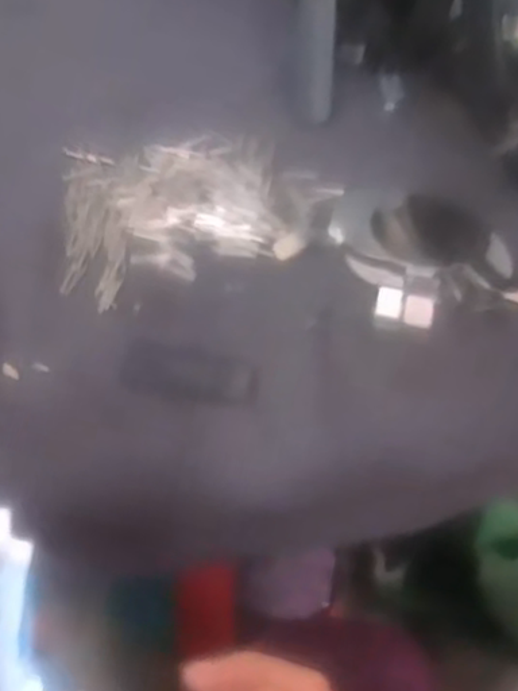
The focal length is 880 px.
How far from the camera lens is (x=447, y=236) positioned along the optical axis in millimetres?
479

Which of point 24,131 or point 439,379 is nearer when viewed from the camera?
point 439,379

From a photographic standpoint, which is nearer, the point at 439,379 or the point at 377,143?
the point at 439,379

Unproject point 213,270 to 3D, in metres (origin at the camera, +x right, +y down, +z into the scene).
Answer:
(-0.024, -0.036, 0.448)

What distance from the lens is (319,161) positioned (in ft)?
1.65

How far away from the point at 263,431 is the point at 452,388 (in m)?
0.09

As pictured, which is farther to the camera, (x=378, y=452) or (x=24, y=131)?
(x=24, y=131)

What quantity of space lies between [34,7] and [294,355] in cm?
28.6

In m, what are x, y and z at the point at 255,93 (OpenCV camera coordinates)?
(-0.004, -0.141, 0.526)

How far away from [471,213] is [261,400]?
0.17 m

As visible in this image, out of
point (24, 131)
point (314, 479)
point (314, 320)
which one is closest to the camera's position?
point (314, 479)

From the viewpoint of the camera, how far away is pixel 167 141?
496 millimetres

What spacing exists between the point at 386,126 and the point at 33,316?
0.23 m

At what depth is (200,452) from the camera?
0.39 meters

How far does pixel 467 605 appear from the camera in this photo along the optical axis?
0.83 metres

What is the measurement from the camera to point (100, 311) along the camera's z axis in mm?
428

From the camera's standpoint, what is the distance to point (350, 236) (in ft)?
1.54

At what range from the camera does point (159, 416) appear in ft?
1.31

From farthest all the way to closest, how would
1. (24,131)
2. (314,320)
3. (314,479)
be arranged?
(24,131) → (314,320) → (314,479)

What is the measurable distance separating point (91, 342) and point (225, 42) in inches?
8.87

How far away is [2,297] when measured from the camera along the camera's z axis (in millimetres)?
423

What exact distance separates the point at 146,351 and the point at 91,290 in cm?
4.5

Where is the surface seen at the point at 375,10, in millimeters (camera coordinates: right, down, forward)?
(62, -183, 529)
